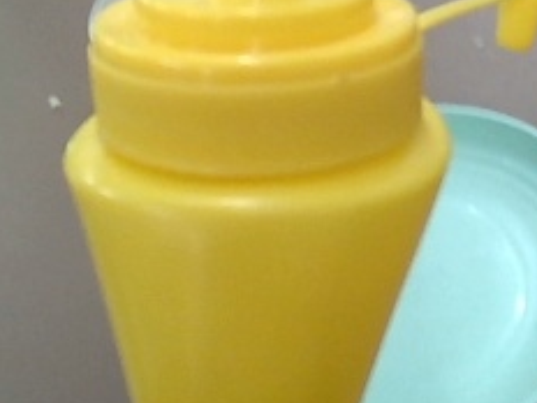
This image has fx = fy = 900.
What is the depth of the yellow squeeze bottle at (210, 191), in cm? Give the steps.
Actual size ≈ 3.8 cm
Opposite edges: (72, 140), (408, 266)
Size in pixels = √((408 − 72)² + (266 − 140)²) = 359 px
Distance from the camera = focal length × actual size / size in pixels = 900 × 3.8 / 359 = 9.5 cm
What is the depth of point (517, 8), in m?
0.528
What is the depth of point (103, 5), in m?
0.667
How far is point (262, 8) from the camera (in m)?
0.088
